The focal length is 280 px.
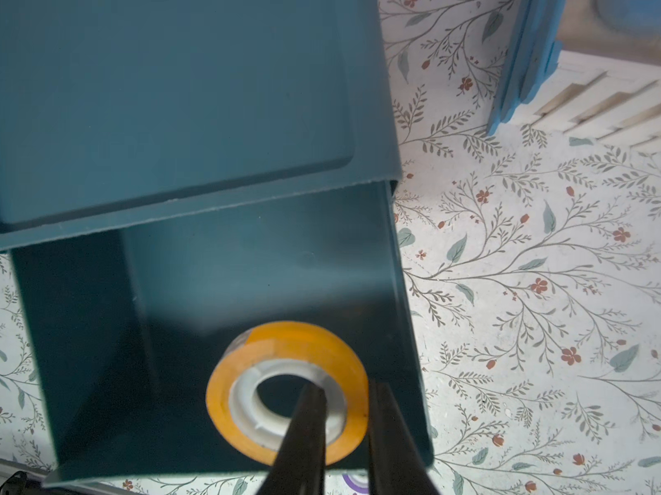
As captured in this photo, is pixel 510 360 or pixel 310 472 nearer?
pixel 310 472

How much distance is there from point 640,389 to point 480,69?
1.165 feet

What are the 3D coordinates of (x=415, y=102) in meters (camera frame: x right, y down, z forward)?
(0.095, -0.151, 0.300)

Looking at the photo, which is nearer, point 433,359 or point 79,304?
point 79,304

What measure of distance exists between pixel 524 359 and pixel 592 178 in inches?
7.52

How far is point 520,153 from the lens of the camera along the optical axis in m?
0.281

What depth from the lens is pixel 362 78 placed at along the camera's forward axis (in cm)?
9.1

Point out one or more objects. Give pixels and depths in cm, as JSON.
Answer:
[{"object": "yellow-orange tape", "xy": [291, 342], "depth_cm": 9.1}]

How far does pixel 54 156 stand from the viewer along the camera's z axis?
130 mm

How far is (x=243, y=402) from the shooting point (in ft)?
0.335

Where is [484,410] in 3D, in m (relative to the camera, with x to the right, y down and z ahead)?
(0.174, 0.171, 0.305)

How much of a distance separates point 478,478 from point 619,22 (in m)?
0.424

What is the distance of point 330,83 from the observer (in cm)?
9.9

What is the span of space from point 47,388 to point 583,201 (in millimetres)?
443

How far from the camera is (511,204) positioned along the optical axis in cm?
28.6

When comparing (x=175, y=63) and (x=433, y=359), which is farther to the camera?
(x=433, y=359)

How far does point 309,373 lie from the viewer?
0.094 meters

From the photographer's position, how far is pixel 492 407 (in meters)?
0.303
